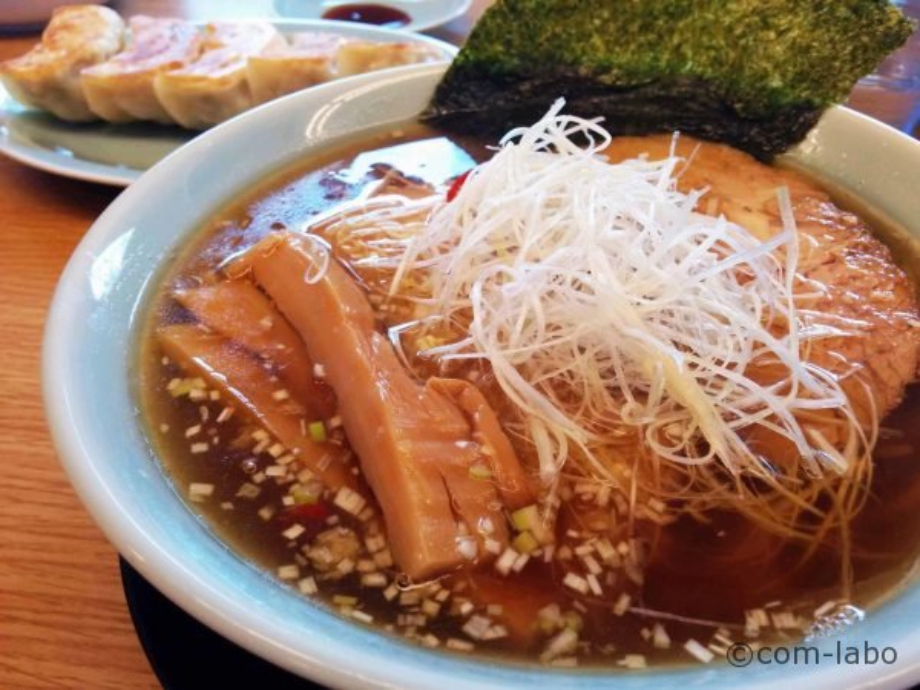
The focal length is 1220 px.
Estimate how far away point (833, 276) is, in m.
0.257
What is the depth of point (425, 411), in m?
0.214
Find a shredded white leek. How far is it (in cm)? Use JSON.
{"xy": [626, 308], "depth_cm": 22.0}
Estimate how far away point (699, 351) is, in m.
0.220
